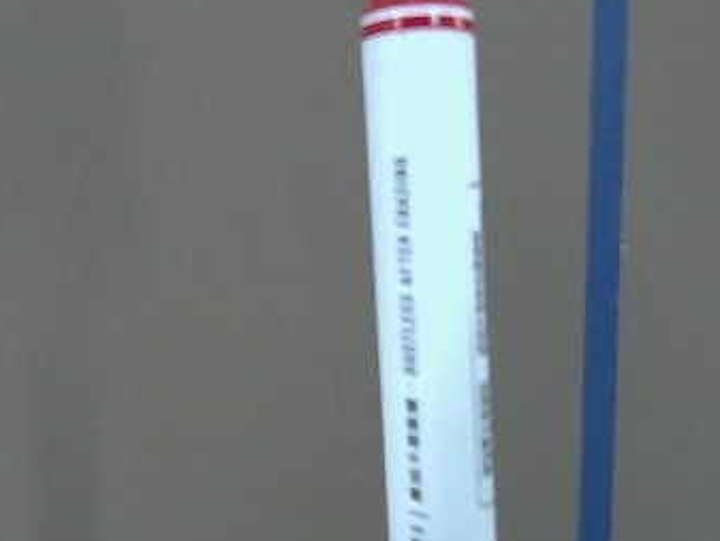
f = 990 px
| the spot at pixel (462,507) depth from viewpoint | 4.8 in. |
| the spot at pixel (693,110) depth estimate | 11.5 in. |
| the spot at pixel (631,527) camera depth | 11.8 in. |
